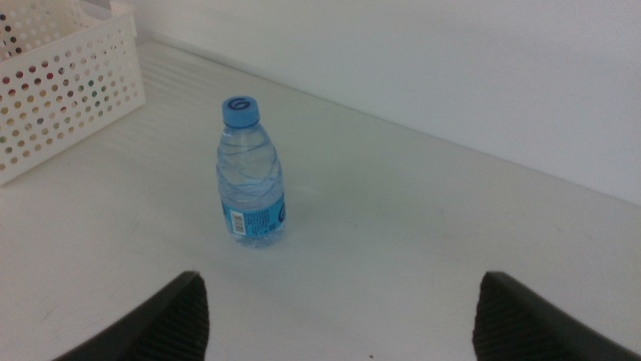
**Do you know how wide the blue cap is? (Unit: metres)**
around 0.031 metres

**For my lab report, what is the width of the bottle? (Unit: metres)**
around 0.060 metres

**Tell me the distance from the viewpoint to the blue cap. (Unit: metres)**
around 0.390 metres

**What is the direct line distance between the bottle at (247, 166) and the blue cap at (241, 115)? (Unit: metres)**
around 0.051 metres

